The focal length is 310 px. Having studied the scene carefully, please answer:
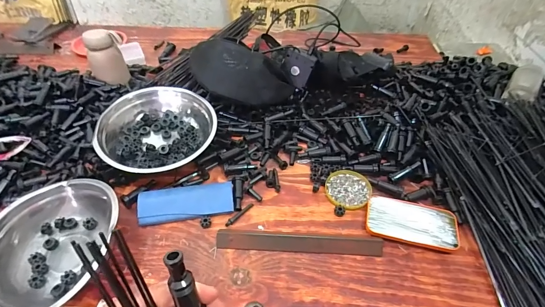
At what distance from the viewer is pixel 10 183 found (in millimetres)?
574

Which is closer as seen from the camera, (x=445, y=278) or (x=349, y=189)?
(x=445, y=278)

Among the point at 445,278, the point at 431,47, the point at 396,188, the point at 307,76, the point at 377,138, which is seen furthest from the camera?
the point at 431,47

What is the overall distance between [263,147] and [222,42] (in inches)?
9.74

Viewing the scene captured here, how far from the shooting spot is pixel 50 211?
0.52m

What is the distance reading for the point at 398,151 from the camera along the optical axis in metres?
0.63

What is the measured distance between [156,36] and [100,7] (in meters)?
1.17

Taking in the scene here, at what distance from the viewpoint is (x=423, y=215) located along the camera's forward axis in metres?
0.54

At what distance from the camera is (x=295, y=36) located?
3.419 ft

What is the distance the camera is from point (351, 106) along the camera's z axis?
755 millimetres

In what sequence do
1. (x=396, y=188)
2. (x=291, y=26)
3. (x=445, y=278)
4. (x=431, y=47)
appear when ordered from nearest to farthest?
(x=445, y=278)
(x=396, y=188)
(x=431, y=47)
(x=291, y=26)

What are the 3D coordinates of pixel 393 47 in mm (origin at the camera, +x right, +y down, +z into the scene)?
(386, -339, 996)

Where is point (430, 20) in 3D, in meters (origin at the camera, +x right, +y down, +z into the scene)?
(0.789, -0.661, 1.555)

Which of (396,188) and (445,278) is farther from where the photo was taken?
(396,188)

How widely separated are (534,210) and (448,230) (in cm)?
14.4

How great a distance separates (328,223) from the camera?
1.782 feet

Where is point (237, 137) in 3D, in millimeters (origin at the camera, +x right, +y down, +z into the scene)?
(-76, -36, 676)

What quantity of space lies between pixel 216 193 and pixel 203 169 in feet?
0.22

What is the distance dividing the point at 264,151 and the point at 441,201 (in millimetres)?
347

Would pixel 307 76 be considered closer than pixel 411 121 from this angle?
No

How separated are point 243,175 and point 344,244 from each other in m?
0.22

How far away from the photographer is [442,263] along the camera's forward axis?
19.61 inches

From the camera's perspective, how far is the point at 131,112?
67.9 centimetres
